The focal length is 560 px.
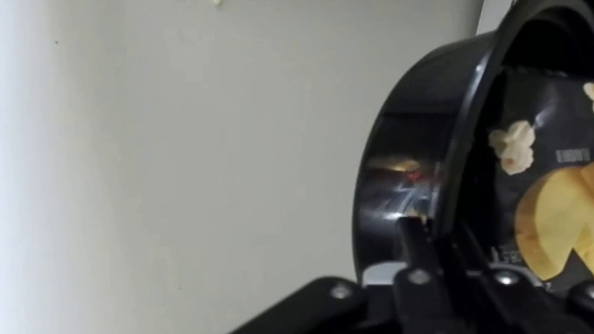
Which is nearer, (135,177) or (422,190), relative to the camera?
(422,190)

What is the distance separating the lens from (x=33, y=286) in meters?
0.453

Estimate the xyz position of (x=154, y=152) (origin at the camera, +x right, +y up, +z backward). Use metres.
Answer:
(-0.117, 0.012, -0.467)

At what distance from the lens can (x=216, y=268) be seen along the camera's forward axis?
1.661 feet

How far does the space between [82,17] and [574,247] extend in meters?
0.381

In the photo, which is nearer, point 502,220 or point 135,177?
point 502,220

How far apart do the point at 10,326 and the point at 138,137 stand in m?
0.182

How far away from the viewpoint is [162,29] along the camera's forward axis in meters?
0.450

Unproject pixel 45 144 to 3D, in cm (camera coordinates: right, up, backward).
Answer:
(-19.1, 1.6, -43.6)

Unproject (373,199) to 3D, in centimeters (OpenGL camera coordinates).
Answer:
(2.7, -1.1, -19.4)

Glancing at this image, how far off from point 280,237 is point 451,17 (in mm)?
270

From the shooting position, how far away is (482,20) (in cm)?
52.8

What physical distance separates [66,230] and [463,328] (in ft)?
1.364

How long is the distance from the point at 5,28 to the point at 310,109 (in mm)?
244

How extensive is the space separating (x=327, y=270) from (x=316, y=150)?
0.124m

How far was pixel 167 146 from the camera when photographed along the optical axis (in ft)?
1.540

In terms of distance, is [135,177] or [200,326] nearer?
[135,177]

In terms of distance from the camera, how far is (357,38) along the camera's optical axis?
0.511 meters

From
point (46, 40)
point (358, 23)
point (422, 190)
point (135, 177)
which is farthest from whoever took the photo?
point (358, 23)

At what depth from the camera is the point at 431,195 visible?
6.44 inches

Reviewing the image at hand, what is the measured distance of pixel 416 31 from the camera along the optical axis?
0.531 meters

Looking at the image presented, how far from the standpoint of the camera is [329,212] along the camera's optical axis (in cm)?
53.7

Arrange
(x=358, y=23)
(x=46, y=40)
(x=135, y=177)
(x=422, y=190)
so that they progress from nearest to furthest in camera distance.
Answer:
(x=422, y=190) → (x=46, y=40) → (x=135, y=177) → (x=358, y=23)
